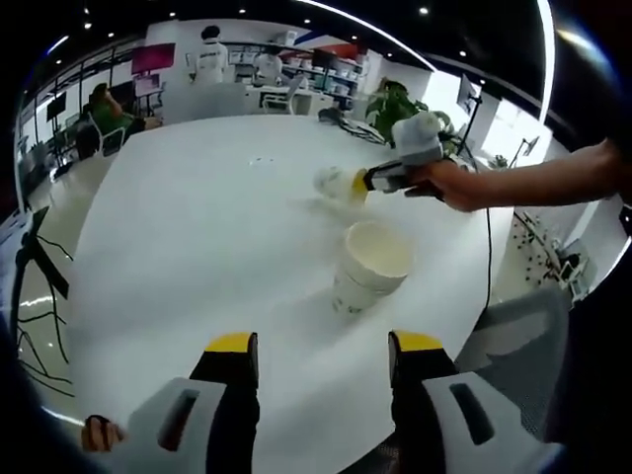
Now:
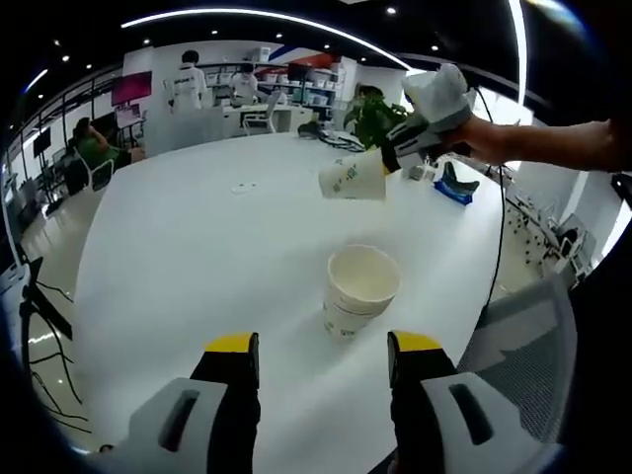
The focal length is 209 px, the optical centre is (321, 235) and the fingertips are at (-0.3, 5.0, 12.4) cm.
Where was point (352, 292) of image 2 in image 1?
[369, 264]
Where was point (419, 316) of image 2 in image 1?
[418, 312]
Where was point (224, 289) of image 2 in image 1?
[231, 258]
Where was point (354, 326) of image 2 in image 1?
[363, 303]
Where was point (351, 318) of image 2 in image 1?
[362, 293]
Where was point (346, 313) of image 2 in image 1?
[358, 287]
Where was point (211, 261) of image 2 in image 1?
[220, 228]
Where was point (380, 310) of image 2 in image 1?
[392, 288]
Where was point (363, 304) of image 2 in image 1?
[377, 278]
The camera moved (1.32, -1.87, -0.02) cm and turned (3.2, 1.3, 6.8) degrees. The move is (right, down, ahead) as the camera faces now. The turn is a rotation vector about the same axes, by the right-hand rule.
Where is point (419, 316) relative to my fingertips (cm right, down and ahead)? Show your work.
Same point in image 1: (418, 312)
Lens distortion: too large to triangulate
Depth ≈ 28.4 cm
Right of the camera ≈ 15.3 cm
Down from the camera ≈ 12.6 cm
From the fingertips = (right, down, depth) − fingertips = (15.3, 12.6, 28.4) − (-0.3, 5.0, 12.4) = (15.6, 7.6, 16.0) cm
Would closing now pinch that exact spot? no
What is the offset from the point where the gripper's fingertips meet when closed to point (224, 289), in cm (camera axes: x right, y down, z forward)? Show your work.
Same point in image 1: (231, 258)
Lens distortion: too large to triangulate
Depth ≈ 27.8 cm
Right of the camera ≈ -14.3 cm
Down from the camera ≈ 8.0 cm
From the fingertips = (right, down, depth) − fingertips = (-14.3, 8.0, 27.8) − (-0.3, 5.0, 12.4) = (-14.0, 3.0, 15.4) cm
Would closing now pinch that exact spot? no
